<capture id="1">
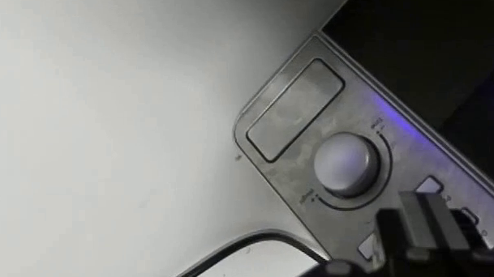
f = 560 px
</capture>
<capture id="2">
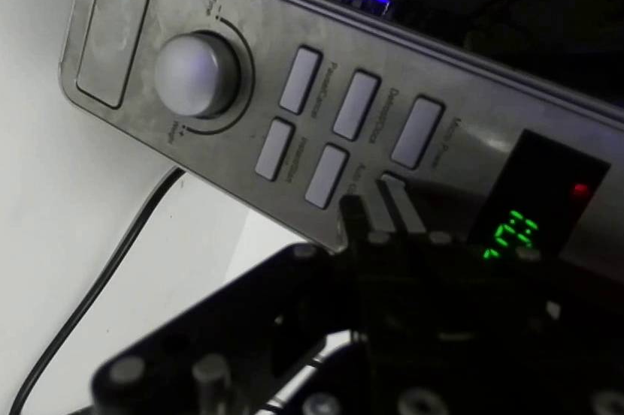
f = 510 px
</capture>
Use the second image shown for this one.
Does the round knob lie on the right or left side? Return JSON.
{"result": "left"}
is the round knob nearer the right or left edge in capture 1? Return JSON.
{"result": "right"}
